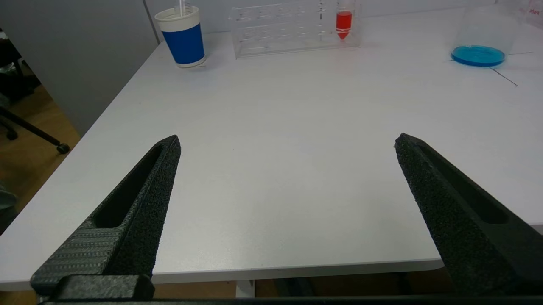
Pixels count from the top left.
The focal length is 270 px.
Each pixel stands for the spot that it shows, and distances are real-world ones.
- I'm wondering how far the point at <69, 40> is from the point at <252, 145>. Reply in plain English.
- The straight-line distance between the point at <252, 145> and the point at <69, 40> is 75.3 cm.
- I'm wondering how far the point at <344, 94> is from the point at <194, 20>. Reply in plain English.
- The straight-line distance between the point at <194, 20> and the point at <344, 94> is 29.7 cm.
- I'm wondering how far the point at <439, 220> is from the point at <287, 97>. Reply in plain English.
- The straight-line distance between the point at <287, 97> and the point at <439, 220> is 33.0 cm.
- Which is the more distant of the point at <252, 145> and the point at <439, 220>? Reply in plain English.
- Depth comparison of the point at <252, 145> and the point at <439, 220>: the farther is the point at <252, 145>.
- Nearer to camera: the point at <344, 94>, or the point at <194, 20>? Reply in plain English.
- Between the point at <344, 94> and the point at <194, 20>, the one more in the foreground is the point at <344, 94>.
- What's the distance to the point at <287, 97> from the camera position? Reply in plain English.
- The estimated depth of the point at <287, 97> from the camera is 40.2 cm.
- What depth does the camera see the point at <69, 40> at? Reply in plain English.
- The camera is separated from the point at <69, 40> by 76.0 cm.
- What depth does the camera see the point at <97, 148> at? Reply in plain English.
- From the lens, the point at <97, 148> is about 36.0 cm away.
